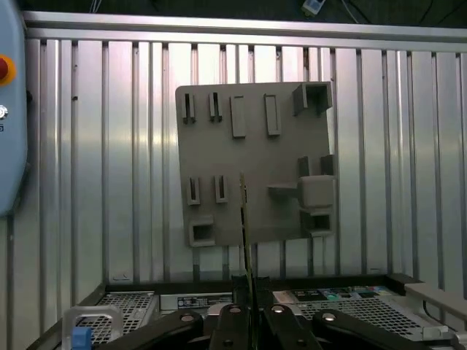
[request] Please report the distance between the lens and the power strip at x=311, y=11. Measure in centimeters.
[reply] 125.3 centimeters.
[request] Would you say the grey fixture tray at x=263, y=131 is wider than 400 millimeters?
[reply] No.
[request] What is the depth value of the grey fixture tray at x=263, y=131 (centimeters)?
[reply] 39.3 centimeters.
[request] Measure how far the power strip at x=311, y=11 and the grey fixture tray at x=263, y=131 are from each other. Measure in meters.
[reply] 1.131 meters.
